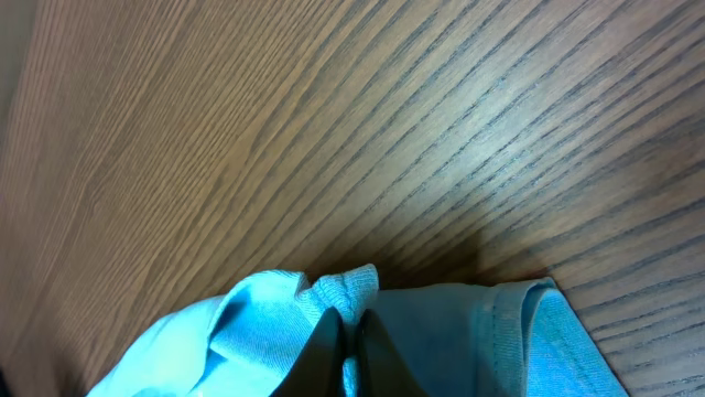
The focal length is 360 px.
Prompt: Guess how far the spot at pixel (523, 36) is from the lens. Answer in inches. Reply in plain English.
Response: The estimated depth of the spot at pixel (523, 36) from the camera is 5.1 inches.

Prompt: Would you say the spot at pixel (400, 270) is behind the spot at pixel (670, 311), depth-wise, from the camera's view? True or false?
Response: true

Prompt: In this picture, how far from the camera is the spot at pixel (304, 351)? Answer in inches. Reply in plain English.
Response: The estimated depth of the spot at pixel (304, 351) from the camera is 2.7 inches.

Prompt: Please report the distance between the lens and the spot at pixel (304, 239). Answer in inches. Reply in plain English.
Response: The camera's distance to the spot at pixel (304, 239) comes out to 7.7 inches.

Prompt: Between the spot at pixel (357, 165) and the spot at pixel (167, 264), which is further from where the shot was taken? Reply in plain English.
Response: Measured from the camera, the farther of the spot at pixel (167, 264) and the spot at pixel (357, 165) is the spot at pixel (167, 264).

Prompt: Give an estimate of the distance between the spot at pixel (400, 270) and the spot at pixel (523, 36). Answer in inches. Reply in plain English.
Response: The distance from the spot at pixel (400, 270) to the spot at pixel (523, 36) is 4.3 inches.

